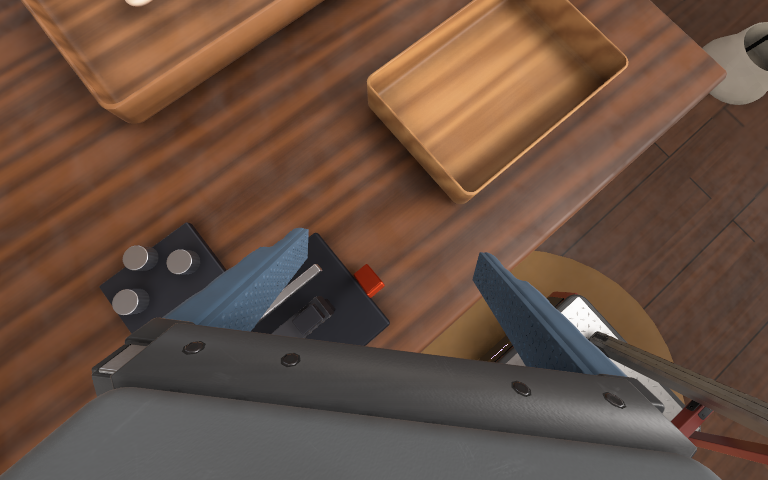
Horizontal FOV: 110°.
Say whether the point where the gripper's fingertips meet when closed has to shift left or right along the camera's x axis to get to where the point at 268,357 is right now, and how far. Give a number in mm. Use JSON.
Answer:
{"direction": "left", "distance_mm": 35}

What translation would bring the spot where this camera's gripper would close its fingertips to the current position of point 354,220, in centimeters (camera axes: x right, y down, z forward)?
(-4.9, -4.0, 18.8)

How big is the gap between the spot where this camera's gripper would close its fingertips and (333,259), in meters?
0.18

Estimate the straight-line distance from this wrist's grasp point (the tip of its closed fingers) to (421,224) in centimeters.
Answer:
19.9

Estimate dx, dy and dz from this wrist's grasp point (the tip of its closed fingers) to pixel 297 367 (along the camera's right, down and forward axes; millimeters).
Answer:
(-27, 19, -142)

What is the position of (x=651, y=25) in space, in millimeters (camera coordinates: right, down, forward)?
(450, -361, 457)

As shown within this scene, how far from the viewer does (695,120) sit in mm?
1302

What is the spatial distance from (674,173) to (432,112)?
1.53m

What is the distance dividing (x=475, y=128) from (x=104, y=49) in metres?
0.56

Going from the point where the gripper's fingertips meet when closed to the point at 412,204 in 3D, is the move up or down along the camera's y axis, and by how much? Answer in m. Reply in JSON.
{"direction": "up", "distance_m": 0.064}

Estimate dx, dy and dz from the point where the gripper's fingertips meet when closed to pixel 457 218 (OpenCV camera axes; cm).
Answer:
(10.2, -4.3, 19.2)

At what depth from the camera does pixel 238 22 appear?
0.41 m

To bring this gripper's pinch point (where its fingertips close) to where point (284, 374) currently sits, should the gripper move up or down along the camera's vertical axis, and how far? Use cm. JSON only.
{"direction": "down", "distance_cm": 2.0}

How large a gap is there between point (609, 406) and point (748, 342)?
1892mm

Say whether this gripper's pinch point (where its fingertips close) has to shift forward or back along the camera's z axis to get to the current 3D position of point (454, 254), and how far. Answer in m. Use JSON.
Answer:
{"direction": "forward", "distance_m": 0.184}

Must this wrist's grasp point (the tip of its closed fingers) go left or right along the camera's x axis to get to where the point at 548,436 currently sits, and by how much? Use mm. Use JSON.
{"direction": "right", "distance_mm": 30}

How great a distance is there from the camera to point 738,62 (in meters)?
1.23

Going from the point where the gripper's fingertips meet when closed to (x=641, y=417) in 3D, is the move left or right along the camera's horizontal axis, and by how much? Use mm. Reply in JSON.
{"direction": "right", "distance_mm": 55}

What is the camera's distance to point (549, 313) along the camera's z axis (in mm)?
128

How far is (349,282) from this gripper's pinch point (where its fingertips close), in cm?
17.7
